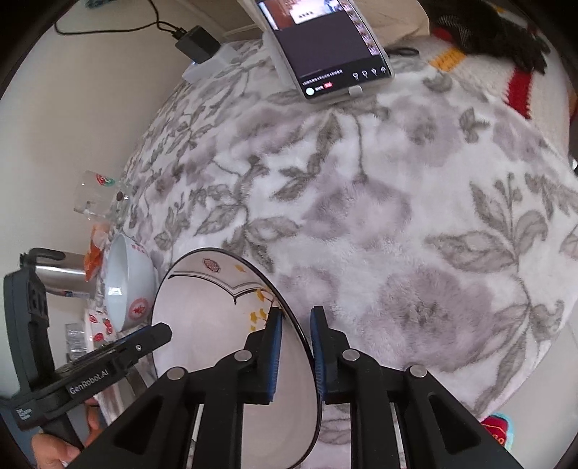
Prompt: need distance the spot at pixel 327,380 to the spot at pixel 462,135
(Unit: centimetres)
Response: 15.8 cm

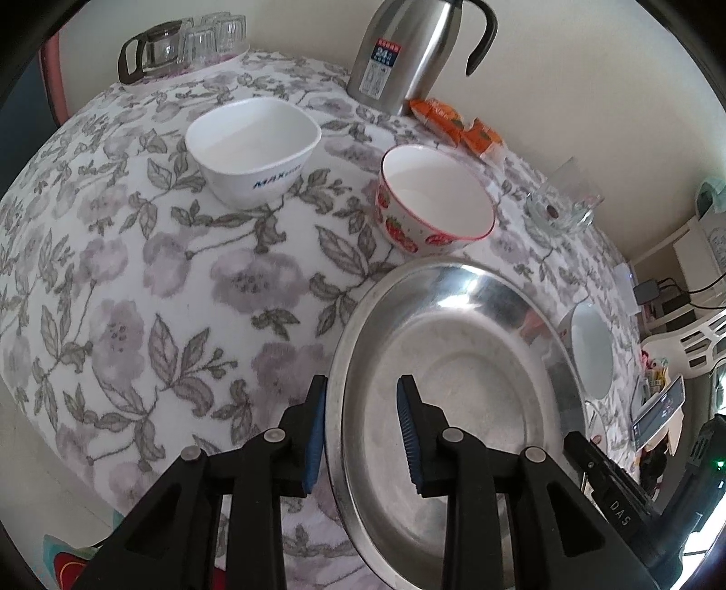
Prompt: need distance the spot at pixel 502,341 to the spot at pixel 564,431
(Unit: centimetres)
Response: 10.6 cm

